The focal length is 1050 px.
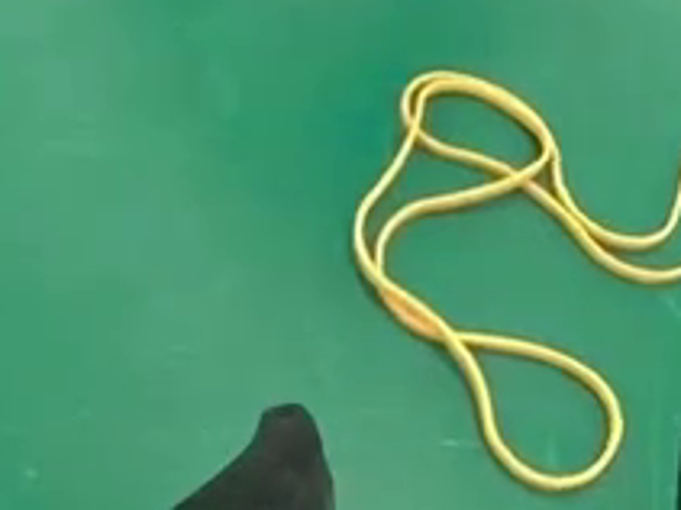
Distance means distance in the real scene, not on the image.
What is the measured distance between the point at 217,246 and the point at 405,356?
0.169 feet

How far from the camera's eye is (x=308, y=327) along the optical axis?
23.9cm

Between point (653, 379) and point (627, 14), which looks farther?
point (627, 14)

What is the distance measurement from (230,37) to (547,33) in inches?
3.77

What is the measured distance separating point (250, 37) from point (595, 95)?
0.100 meters

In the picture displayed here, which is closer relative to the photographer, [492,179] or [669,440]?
[669,440]

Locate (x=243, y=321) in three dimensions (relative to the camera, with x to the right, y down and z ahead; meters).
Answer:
(-0.021, 0.015, 0.237)

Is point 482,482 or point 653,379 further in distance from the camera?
point 653,379

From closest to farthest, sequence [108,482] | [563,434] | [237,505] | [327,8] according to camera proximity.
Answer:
[237,505]
[108,482]
[563,434]
[327,8]

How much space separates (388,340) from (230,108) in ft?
0.261

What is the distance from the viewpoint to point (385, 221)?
260mm

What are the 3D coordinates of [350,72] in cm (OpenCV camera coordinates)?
(0.3, -5.0, 29.2)

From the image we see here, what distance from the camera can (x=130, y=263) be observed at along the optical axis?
0.243 metres

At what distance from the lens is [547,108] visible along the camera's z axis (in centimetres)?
29.6

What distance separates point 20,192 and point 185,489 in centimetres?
8.5

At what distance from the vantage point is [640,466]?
22.8cm

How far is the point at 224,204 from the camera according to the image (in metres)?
0.257

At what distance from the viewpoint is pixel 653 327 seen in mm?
253

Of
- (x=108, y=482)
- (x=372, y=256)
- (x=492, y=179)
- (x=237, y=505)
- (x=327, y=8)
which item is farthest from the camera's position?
(x=327, y=8)

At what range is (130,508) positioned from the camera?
20.7 cm

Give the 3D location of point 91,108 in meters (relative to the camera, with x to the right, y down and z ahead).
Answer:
(-0.062, -0.037, 0.270)

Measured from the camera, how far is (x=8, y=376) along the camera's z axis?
22.1 cm

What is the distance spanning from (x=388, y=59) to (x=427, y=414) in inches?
4.47
